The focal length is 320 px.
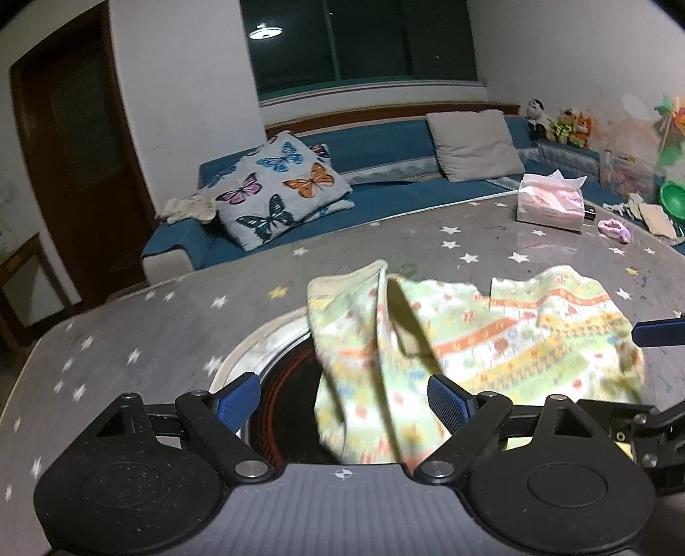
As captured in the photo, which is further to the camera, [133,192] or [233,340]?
[133,192]

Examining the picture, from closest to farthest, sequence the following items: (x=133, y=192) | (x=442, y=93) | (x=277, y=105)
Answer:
(x=133, y=192) → (x=277, y=105) → (x=442, y=93)

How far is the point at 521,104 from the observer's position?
1.957m

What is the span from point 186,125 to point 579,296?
1.929 metres

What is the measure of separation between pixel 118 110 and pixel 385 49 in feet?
6.887

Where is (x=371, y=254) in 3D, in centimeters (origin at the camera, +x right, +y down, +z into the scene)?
(3.6, -6.4, 43.8)

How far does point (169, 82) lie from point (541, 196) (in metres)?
1.889

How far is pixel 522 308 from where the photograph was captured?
11.43 inches

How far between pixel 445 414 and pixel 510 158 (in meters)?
2.115

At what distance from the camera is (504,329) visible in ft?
0.820

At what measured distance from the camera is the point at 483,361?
0.241 m

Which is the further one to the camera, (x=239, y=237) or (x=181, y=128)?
(x=181, y=128)

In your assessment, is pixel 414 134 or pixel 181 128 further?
pixel 414 134

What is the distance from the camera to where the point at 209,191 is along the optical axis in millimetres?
1370

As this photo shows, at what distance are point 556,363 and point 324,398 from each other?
19.7cm

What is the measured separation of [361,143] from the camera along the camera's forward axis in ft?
5.422

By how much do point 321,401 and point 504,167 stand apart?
6.518ft

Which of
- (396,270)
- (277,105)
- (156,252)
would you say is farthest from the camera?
(277,105)

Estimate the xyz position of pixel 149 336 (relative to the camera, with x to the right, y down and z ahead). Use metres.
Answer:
(-0.259, 0.047, 0.361)

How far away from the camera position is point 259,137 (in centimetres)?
163.8

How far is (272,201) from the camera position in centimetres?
134.0

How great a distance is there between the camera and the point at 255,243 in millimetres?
1297

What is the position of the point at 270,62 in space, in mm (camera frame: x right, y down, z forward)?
(-576, -1831, 1883)
